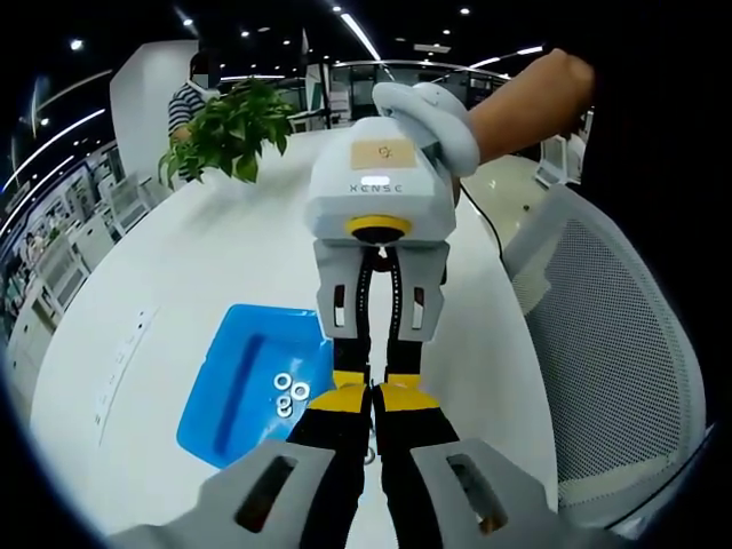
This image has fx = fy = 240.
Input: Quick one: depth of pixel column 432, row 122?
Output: Around 8.2 cm.
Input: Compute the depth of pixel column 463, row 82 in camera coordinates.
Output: Around 392.7 cm.
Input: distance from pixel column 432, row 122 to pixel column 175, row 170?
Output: Around 59.8 cm.
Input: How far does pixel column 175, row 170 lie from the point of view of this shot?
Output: I'd estimate 38.5 cm.
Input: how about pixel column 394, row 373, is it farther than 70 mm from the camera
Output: yes
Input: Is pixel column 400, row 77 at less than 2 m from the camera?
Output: no
